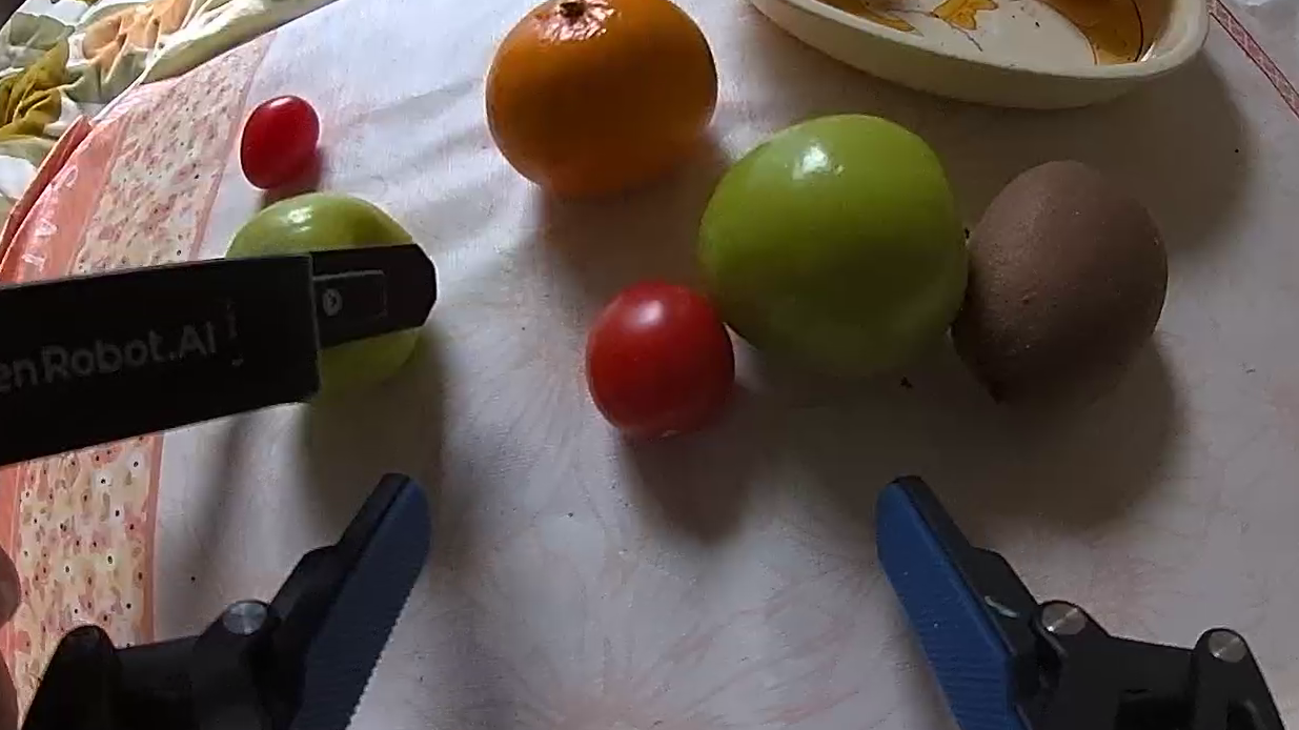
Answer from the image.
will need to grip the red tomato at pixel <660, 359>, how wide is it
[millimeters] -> 30 mm, roughly.
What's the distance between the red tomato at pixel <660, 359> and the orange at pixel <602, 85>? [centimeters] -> Looks like 6.4 cm.
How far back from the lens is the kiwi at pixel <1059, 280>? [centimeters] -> Maybe 10.8 cm.
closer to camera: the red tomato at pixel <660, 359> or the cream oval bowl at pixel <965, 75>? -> The red tomato sits closer.
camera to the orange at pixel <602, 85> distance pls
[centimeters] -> The camera is 14.1 cm from the orange at pixel <602, 85>.
